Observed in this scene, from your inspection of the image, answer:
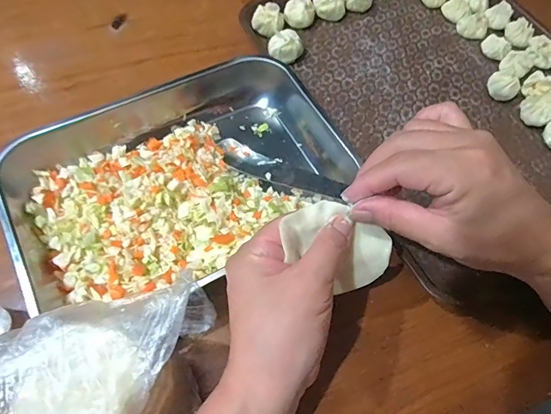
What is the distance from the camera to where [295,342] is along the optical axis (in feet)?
0.69

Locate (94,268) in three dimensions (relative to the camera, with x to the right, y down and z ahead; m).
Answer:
(-0.128, 0.045, 0.304)

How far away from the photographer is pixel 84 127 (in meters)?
0.39

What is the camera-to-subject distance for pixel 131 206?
0.32 m

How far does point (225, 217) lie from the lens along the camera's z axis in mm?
319

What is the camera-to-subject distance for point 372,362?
288 mm

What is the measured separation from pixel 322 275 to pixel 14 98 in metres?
0.37

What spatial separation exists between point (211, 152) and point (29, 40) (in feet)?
0.85

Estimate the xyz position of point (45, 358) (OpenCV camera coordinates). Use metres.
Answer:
(-0.110, 0.074, 0.205)

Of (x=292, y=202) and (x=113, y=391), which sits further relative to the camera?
(x=292, y=202)

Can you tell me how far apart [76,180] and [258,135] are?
0.521ft

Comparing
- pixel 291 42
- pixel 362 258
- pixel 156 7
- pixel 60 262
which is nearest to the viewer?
pixel 362 258

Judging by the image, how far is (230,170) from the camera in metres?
0.36

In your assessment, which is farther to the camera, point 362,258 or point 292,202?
point 292,202

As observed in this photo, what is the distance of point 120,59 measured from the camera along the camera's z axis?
452mm

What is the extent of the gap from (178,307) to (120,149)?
8.34 inches

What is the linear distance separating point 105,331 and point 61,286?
128 mm

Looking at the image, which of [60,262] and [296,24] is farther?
[296,24]

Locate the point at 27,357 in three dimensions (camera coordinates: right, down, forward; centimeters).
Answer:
(-11.8, 7.3, 20.6)

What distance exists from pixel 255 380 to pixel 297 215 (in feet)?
0.33

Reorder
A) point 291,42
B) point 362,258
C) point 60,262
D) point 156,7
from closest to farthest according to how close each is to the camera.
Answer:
point 362,258
point 60,262
point 291,42
point 156,7

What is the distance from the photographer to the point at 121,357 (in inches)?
7.89

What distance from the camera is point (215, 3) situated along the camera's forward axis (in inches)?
19.36
